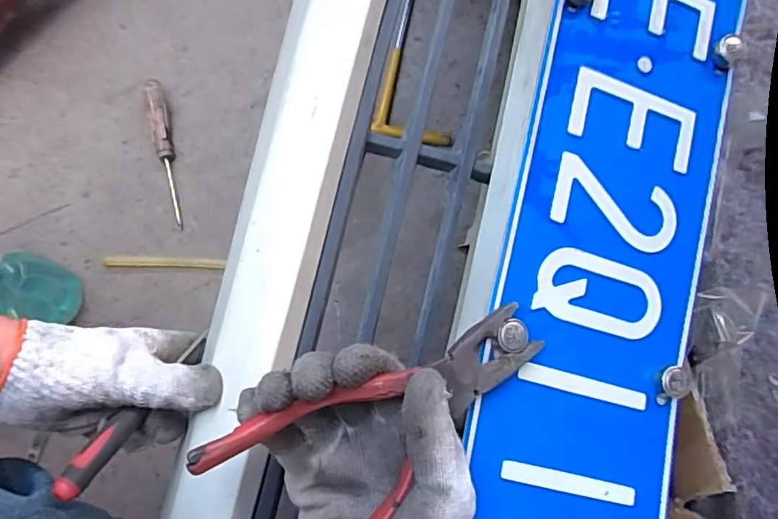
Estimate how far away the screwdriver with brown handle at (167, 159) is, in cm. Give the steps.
Edge pixels: (151, 80), (183, 229)
True span ≈ 19.9 cm
Span in the image = √((183 - 151)² + (229 - 80)²) = 152 px
Focal length ≈ 540 px
Depth = focal length · true span / span in the image = 540 · 19.9 / 152 = 70.7 cm
